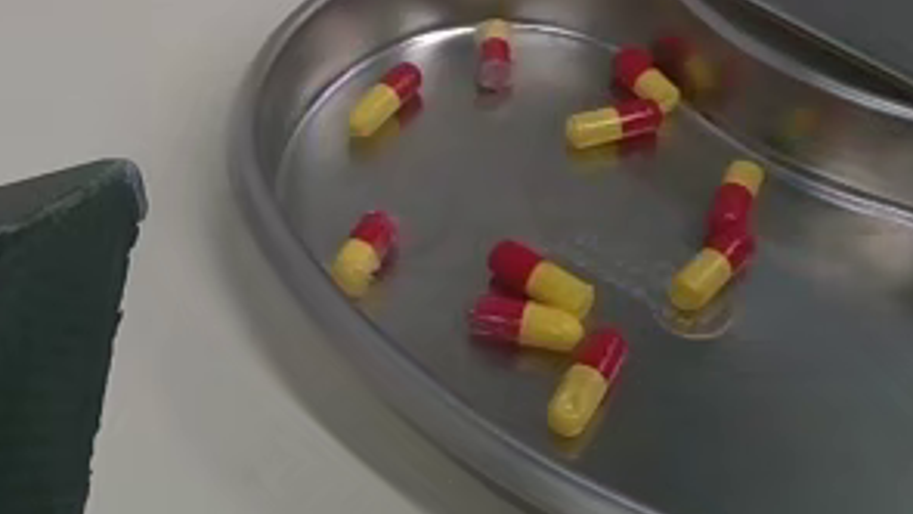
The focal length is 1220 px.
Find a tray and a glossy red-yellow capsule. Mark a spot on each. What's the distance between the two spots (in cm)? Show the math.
Tray: pixel (769, 459), depth: about 20.1 cm
Glossy red-yellow capsule: pixel (499, 320), depth: about 21.8 cm
Gap in the image plane: about 4.8 cm
Depth gap = 21.8 - 20.1 = 1.7 cm
Distance = sqrt(gap in the image plane^2 + depth gap^2) = sqrt(4.8^2 + 1.7^2) = 5.1 cm
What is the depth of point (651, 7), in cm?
26.8
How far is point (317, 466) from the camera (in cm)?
19.8
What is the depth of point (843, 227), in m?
0.239
